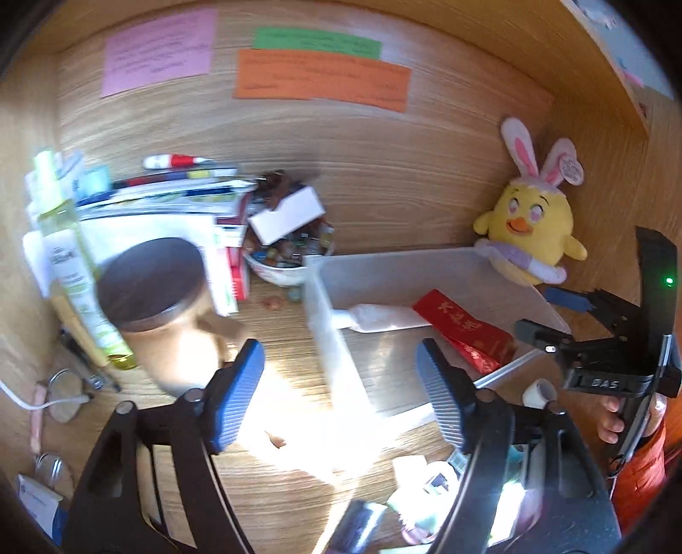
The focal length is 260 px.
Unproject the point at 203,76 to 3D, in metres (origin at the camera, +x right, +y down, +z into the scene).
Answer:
(-0.150, -0.218, 0.194)

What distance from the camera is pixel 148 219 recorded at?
0.501 feet

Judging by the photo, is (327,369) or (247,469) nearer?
(247,469)

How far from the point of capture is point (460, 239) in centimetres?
45.3

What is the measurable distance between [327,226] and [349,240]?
0.08 m

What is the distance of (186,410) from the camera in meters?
0.06

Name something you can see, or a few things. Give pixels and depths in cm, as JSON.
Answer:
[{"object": "bare desk", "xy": [277, 333], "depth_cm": 26.2}]

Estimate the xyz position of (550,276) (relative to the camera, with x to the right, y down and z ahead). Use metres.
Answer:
(0.305, 0.001, 0.293)

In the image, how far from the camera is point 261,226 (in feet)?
0.84

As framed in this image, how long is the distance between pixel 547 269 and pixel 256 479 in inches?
16.72

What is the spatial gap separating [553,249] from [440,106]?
267 millimetres

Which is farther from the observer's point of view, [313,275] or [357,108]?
[357,108]

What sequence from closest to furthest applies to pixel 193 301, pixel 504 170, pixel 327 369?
pixel 193 301, pixel 327 369, pixel 504 170

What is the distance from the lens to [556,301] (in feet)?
0.68

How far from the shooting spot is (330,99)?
0.26m

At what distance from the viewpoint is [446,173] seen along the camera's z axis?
1.182 ft

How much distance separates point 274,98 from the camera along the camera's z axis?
9.40 inches

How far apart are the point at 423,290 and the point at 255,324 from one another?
0.20 meters
